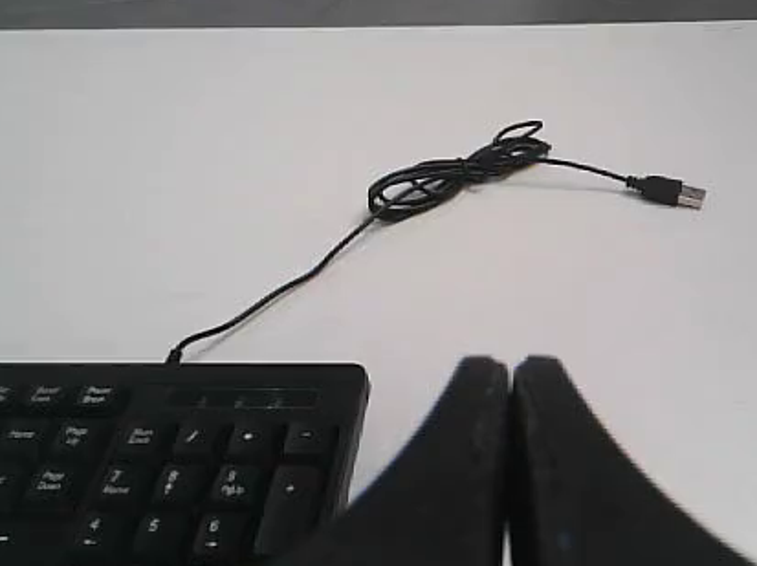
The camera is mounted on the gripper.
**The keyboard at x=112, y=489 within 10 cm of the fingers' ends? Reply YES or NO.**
NO.

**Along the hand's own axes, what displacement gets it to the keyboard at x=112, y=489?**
12.6 cm to the left, 11.5 cm down, 15.0 cm forward.

